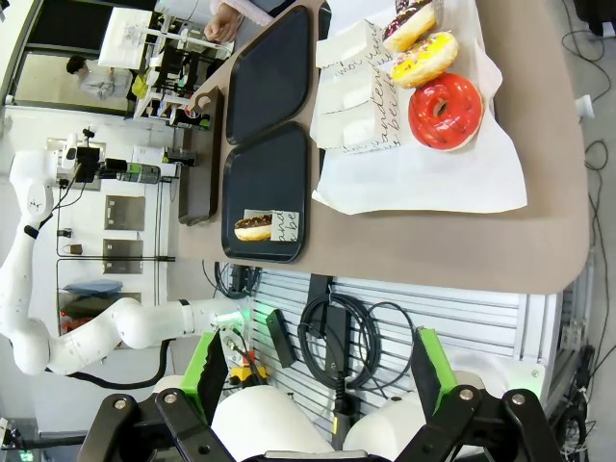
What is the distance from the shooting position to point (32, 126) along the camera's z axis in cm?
305.8

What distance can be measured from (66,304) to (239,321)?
3.506 metres

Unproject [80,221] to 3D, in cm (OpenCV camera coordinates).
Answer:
(-273.3, -19.2, 354.8)

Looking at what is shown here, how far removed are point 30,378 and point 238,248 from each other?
13.803 feet

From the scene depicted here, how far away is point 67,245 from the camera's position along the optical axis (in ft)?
11.269

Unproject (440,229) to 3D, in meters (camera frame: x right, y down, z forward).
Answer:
(0.160, -0.010, 0.403)

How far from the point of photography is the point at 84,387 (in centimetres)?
339.7

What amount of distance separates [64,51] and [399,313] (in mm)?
4056

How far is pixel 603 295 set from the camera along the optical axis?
0.887m

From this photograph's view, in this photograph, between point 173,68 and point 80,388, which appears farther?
point 80,388

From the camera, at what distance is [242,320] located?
1058 millimetres

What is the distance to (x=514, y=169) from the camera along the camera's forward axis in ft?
0.952

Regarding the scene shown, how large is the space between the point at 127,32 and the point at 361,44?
8.849 ft

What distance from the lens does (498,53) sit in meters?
0.331

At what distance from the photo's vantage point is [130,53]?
7.487 ft

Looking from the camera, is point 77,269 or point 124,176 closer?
point 124,176

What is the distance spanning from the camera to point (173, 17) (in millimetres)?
2606

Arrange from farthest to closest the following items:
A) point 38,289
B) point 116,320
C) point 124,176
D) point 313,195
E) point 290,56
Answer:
point 38,289 > point 116,320 > point 124,176 > point 290,56 > point 313,195

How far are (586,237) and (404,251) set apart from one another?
0.233m

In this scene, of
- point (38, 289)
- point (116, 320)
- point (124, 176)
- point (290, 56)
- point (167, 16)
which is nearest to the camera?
point (290, 56)

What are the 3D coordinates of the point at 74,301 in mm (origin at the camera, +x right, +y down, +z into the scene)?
(-2737, 747, 3386)

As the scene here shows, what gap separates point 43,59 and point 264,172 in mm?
4259

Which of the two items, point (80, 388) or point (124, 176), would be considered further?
point (80, 388)
